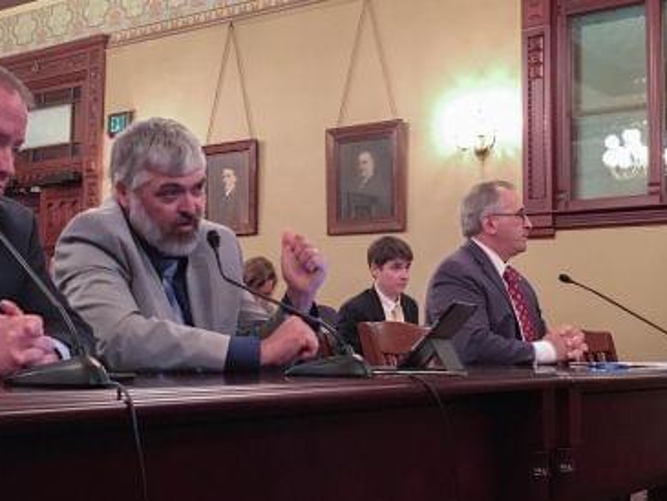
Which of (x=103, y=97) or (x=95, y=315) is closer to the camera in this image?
(x=95, y=315)

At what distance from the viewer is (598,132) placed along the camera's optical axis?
6702mm

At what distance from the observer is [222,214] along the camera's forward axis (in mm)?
8230

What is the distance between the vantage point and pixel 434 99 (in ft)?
23.9

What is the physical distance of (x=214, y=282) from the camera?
8.18ft

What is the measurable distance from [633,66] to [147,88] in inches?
154

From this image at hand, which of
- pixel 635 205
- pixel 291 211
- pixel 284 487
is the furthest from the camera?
pixel 291 211

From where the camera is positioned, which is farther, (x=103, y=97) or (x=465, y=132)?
(x=103, y=97)

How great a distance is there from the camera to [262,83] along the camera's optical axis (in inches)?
319

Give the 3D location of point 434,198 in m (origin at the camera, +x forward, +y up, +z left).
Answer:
(7.22, 0.34, -0.65)

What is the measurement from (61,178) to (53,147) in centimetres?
37

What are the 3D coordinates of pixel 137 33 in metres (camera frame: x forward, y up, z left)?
(8.82, 1.75, 1.58)

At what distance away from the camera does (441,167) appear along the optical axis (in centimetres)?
720

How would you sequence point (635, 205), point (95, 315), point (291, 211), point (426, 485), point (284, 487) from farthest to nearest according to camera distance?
point (291, 211)
point (635, 205)
point (95, 315)
point (426, 485)
point (284, 487)

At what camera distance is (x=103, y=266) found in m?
2.28

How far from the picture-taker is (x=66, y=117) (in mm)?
9187

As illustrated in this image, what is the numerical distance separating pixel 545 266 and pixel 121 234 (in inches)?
186

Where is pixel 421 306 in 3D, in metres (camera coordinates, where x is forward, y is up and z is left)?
(7.21, -0.36, -0.57)

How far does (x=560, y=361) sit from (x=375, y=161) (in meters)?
4.26

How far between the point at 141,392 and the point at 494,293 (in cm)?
237

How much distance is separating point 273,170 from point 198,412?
6.79 m

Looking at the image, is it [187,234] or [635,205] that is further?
[635,205]

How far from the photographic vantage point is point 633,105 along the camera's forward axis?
6.60 metres
